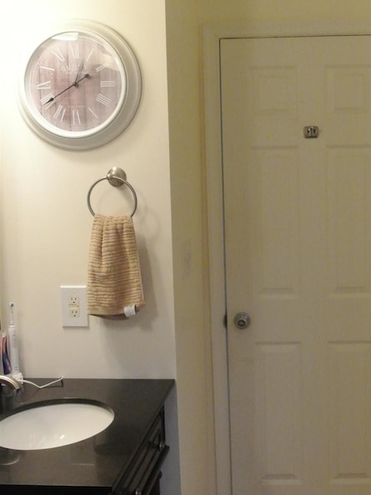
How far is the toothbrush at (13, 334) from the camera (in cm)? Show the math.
Edges: (9, 303), (16, 374)
Real size across the line of sight ≈ 22.0 cm
Size in pixels = √((16 − 9)² + (374 − 303)²) = 71 px
Focal length ≈ 650 px
Distance from the camera = focal length × real size ÷ size in pixels = 650 × 22.0 ÷ 71 = 201.4 cm
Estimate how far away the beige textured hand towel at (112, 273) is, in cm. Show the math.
Edges: (115, 216), (115, 318)
Real size across the line of sight ≈ 29.8 cm
Size in pixels = 318 − 216 = 102 px
Distance from the camera = focal length × real size ÷ size in pixels = 650 × 29.8 ÷ 102 = 189.9 cm
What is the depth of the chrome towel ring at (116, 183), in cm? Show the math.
Edges: (120, 168), (92, 216)
Real size across the line of sight ≈ 16.7 cm
Size in pixels = √((120 − 92)² + (216 − 168)²) = 56 px
Distance from the camera = focal length × real size ÷ size in pixels = 650 × 16.7 ÷ 56 = 193.8 cm
